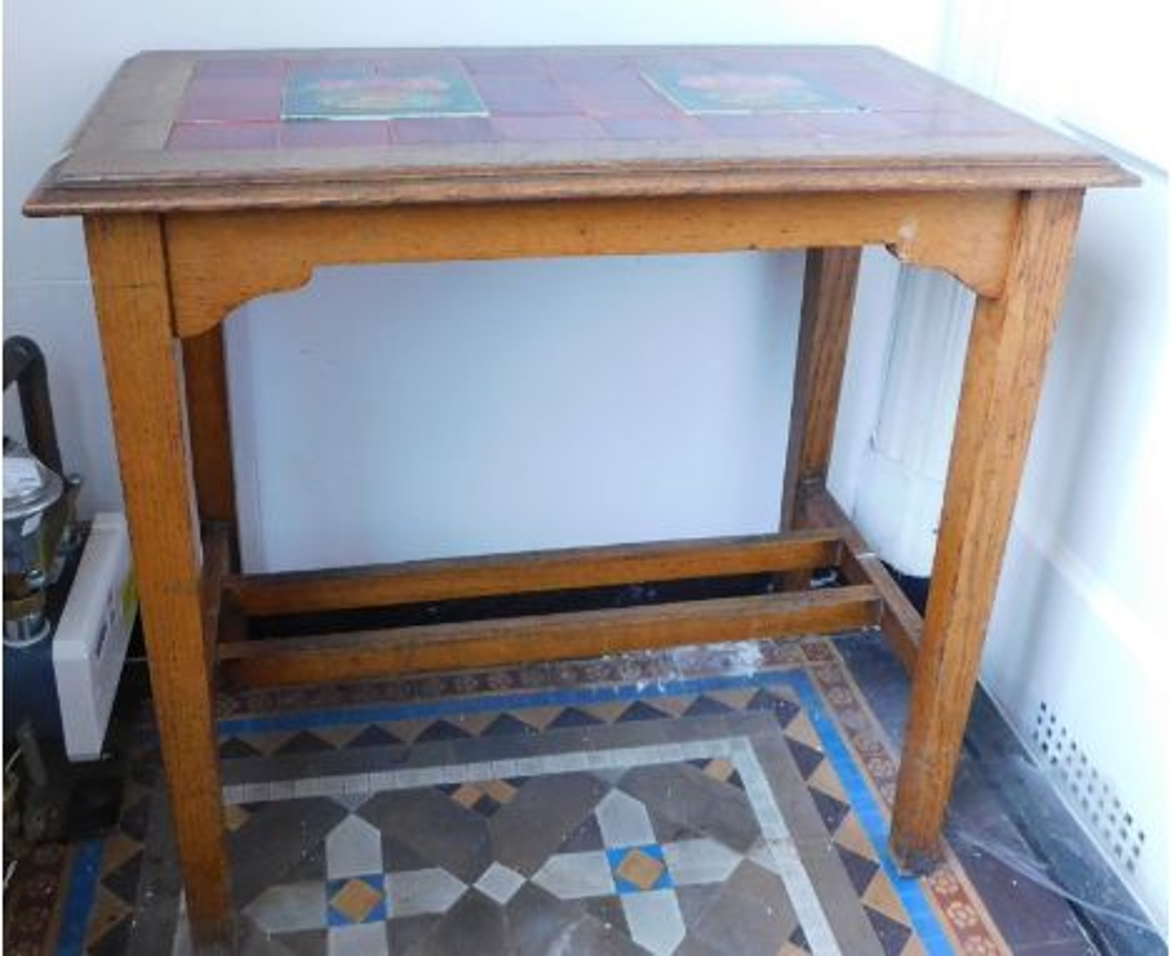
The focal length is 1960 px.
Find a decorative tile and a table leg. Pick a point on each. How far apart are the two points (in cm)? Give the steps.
Decorative tile: pixel (424, 892), depth ≈ 203.2 cm
Table leg: pixel (161, 541), depth ≈ 172.8 cm
Offset in the image plane ≈ 42.6 cm
Depth offset = 203.2 − 172.8 = 30.4 cm
Straight-line distance = √(offset in the image plane² + depth offset²) = √(42.6² + 30.4²) = 52.3 cm
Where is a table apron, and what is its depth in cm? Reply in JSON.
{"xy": [569, 228], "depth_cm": 167.9}
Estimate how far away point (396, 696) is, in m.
2.328
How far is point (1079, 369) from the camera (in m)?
2.110
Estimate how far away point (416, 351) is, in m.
2.292
